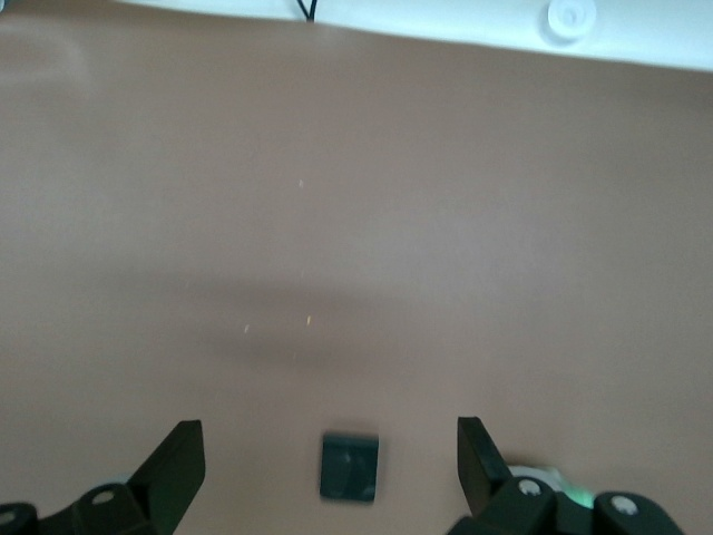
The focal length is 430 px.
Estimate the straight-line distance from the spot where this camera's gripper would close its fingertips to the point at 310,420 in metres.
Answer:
0.422

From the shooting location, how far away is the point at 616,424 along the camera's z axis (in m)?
0.538

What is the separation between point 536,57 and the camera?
0.548 meters

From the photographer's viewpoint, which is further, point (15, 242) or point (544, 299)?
point (15, 242)

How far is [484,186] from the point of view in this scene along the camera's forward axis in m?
0.550

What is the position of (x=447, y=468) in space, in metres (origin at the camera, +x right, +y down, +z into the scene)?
(0.113, 0.255, 0.549)

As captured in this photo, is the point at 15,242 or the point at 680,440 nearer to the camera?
the point at 680,440

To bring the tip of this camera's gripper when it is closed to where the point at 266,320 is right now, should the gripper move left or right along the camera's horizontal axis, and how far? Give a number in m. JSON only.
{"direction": "left", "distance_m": 0.110}

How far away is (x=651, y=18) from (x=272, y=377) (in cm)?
66.3

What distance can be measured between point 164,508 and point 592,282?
0.550 m

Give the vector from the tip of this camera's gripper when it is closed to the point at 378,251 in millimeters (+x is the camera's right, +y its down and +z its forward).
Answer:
(35, -83, 393)

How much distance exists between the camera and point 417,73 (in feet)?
1.825

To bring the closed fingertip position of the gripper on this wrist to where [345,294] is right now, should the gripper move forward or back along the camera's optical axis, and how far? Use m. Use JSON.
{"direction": "forward", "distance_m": 0.395}

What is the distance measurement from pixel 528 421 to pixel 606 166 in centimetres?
33.9

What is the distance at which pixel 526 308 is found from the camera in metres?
0.546

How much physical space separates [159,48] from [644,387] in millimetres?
771

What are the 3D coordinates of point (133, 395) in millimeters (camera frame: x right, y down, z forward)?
(-302, 168, 572)

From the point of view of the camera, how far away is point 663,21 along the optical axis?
0.536 metres

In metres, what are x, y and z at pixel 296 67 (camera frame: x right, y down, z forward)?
(-0.082, -0.266, 0.565)

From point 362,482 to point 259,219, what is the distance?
365 mm

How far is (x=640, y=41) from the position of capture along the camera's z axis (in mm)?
540

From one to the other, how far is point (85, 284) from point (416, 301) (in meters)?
0.444

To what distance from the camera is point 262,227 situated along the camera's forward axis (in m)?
0.565

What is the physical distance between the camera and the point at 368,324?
55.6 centimetres
